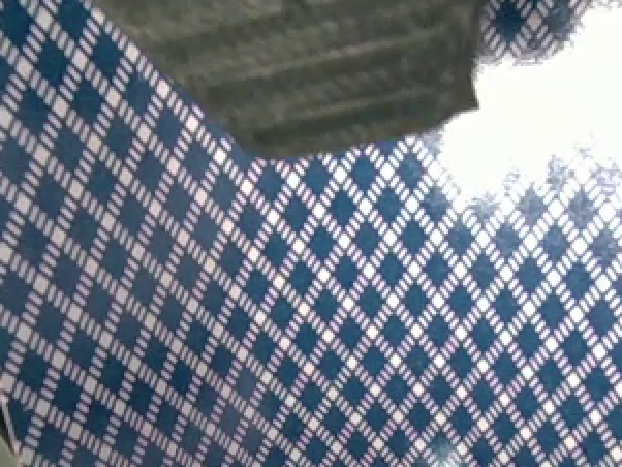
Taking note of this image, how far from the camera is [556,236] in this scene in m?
0.06

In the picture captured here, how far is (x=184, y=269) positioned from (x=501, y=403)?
0.095 feet

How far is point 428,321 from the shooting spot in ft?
0.22

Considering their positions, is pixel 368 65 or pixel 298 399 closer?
pixel 368 65

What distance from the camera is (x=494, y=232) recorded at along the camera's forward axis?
0.06 meters

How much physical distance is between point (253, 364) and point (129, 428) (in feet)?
0.04

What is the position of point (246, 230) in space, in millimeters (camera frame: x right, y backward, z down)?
(-5, -64, 0)

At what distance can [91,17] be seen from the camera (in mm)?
60

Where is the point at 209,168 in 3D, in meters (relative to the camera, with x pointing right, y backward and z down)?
(-0.008, -0.063, -0.005)

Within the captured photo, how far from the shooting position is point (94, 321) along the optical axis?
65 millimetres

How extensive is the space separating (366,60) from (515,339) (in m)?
0.03

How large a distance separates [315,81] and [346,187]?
0.61 inches

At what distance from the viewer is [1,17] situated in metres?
0.06

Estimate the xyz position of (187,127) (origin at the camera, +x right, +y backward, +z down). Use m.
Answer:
(-0.009, -0.062, -0.008)

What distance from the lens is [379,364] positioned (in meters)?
0.07

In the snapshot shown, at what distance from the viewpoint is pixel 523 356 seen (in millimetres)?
67

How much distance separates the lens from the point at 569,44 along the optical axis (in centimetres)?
6.0
